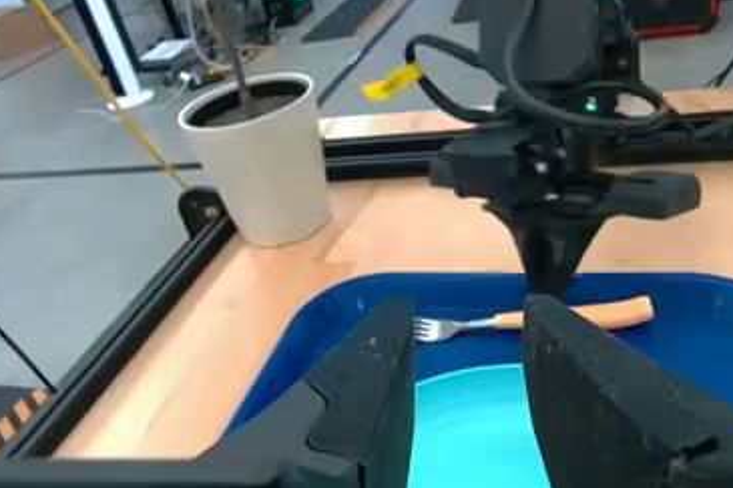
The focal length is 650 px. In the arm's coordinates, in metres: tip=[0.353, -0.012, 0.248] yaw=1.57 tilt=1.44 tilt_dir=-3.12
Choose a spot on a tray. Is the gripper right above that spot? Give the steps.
Tray: at (727, 338)
Spot straight below the gripper: below the picture
Gap right in the picture ≈ 0.161 m
Gap up in the picture ≈ 0.254 m
Picture right, in the arm's axes = (cos(yaw), sin(yaw)) = (cos(1.57), sin(1.57)) = (0.001, 1.000)
Picture up, in the arm's axes = (-sin(yaw), cos(yaw)) = (-1.000, 0.001)
Move = gap right · picture right + gap up · picture up = 0.161 · (0.001, 1.000) + 0.254 · (-1.000, 0.001) = (-0.254, 0.161) m
Target = tip + move = (0.353, -0.012) + (-0.254, 0.161) = (0.099, 0.149) m
Distance to move = √((-0.254)² + 0.161²) = 0.301 m
Lined up (within 0.02 m)? 0.301 ≥ 0.02, so no
